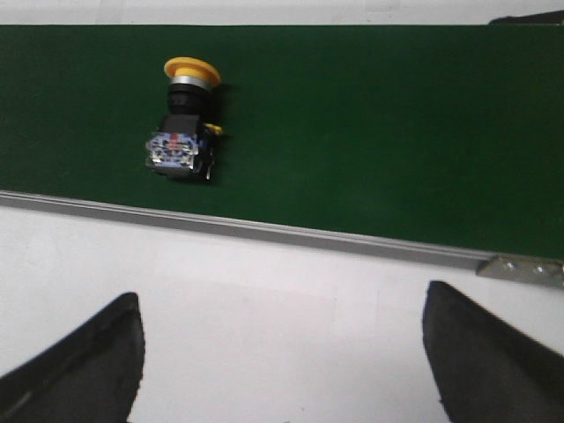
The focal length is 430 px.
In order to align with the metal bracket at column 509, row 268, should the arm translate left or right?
With the gripper as reference, the metal bracket at column 509, row 268 sits to the right.
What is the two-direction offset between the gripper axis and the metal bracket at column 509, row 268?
In the gripper's own frame, pointing the fingers straight at the metal bracket at column 509, row 268 calls for a shift of 0.132 m right and 0.057 m down.
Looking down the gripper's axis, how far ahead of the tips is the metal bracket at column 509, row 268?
The remaining forward travel before the fingers are even with the metal bracket at column 509, row 268 is 0.131 m.
